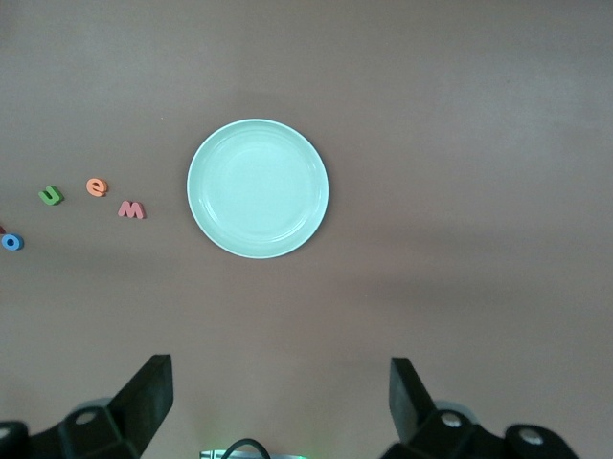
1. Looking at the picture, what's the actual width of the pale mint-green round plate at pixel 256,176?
To fit around the pale mint-green round plate at pixel 256,176, the fingers should spread 7.8 in.
